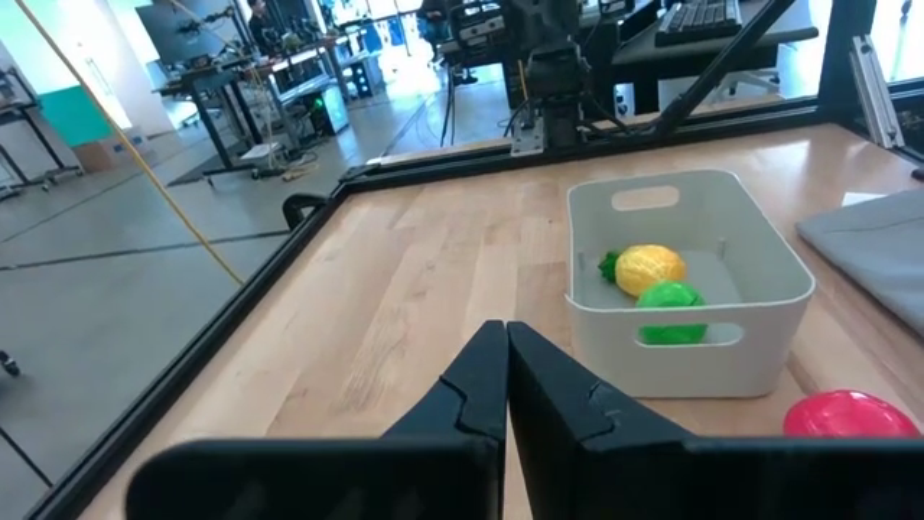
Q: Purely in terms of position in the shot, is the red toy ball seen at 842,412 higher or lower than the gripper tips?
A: lower
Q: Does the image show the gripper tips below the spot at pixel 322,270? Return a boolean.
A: true
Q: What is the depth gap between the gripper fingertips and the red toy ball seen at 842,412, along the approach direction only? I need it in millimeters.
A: roughly 95 mm
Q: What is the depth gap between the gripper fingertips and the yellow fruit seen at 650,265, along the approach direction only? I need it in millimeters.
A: roughly 252 mm
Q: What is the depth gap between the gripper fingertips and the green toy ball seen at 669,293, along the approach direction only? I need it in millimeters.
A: roughly 201 mm
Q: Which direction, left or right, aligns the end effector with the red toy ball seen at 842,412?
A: right
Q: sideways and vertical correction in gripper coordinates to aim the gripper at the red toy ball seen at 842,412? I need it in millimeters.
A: right 176 mm / down 92 mm
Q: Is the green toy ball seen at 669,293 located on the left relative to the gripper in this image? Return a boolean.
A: false
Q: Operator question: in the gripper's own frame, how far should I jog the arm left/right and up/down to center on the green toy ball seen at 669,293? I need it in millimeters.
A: right 130 mm / down 74 mm
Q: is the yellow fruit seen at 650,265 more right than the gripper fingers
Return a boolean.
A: true
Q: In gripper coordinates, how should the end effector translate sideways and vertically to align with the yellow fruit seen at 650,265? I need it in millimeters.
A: right 135 mm / down 71 mm
